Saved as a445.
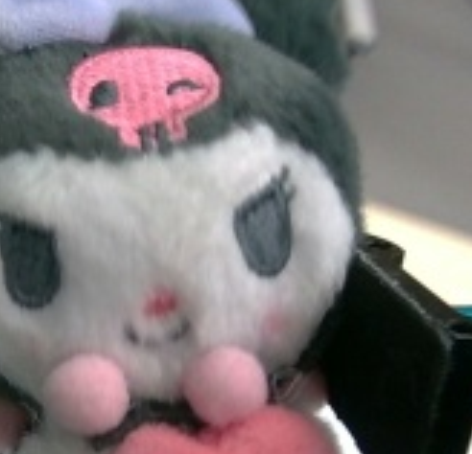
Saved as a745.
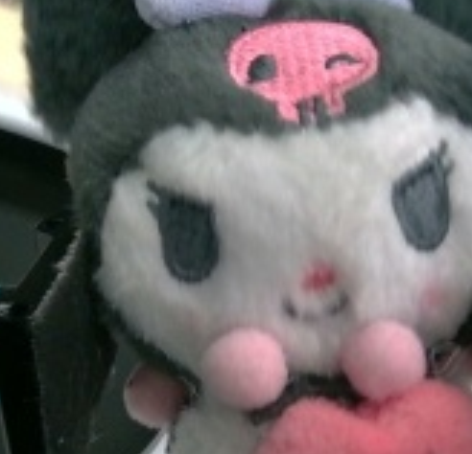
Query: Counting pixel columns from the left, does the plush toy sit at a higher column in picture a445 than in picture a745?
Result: no
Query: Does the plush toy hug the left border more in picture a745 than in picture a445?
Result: no
